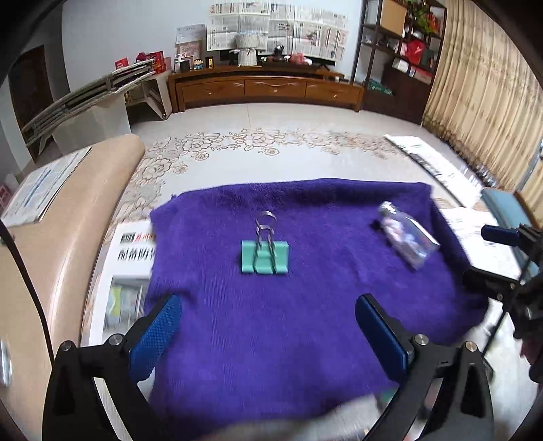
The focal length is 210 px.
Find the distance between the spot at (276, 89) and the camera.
60.4 inches.
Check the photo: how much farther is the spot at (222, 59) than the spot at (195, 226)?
44.9 inches.
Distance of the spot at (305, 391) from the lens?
5.0 inches.
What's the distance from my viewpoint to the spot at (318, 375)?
5.3 inches.
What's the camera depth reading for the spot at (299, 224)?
8.9 inches.
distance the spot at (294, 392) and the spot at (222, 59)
83.8 inches.
